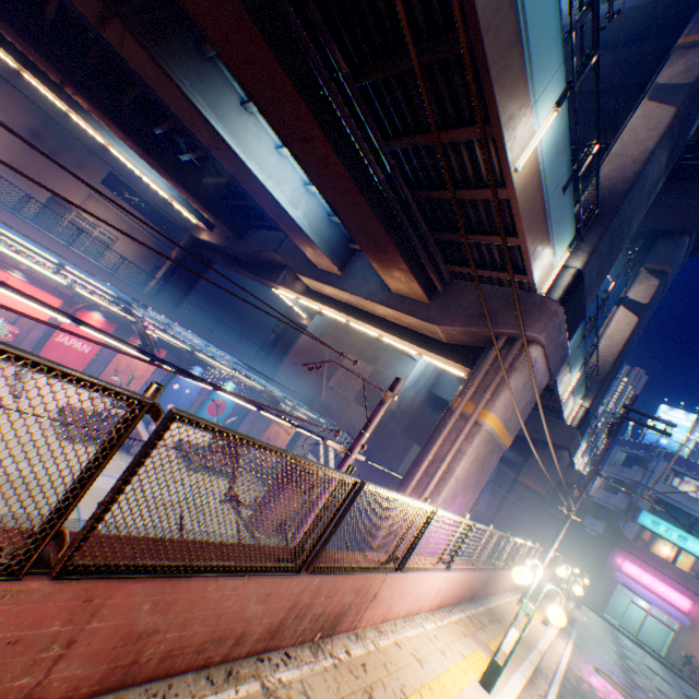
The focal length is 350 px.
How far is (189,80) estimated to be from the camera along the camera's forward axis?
1074 centimetres

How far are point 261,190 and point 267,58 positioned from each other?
6946mm

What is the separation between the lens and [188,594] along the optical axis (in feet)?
9.47

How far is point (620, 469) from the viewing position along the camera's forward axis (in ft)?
114

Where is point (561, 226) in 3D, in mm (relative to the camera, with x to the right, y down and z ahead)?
(6667, -3856, 10969)

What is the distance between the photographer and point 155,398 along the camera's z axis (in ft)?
7.44

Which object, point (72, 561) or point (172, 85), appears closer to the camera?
point (72, 561)

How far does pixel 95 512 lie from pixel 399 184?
10324 mm

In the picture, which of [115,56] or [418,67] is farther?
[115,56]

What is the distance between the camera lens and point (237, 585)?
326 cm

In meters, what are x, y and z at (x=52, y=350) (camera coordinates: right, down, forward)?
(-17.37, 0.03, 20.47)

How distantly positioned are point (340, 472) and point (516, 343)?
973cm

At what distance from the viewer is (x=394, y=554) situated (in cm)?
578

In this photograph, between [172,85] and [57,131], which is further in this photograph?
[57,131]

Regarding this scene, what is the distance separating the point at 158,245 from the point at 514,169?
42.6 metres

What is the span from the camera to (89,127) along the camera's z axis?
22.2 meters

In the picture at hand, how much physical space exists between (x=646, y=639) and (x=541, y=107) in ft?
143

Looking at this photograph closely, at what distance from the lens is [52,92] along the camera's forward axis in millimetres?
20188

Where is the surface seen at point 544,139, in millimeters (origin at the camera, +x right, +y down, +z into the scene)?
(4720, -5090, 8461)

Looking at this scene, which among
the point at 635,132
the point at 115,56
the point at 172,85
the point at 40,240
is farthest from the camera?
the point at 40,240

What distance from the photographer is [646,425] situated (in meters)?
14.3

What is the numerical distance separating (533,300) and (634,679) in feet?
59.5

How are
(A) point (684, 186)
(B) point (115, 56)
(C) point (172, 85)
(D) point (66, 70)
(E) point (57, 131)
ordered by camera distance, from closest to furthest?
(C) point (172, 85) → (B) point (115, 56) → (D) point (66, 70) → (A) point (684, 186) → (E) point (57, 131)
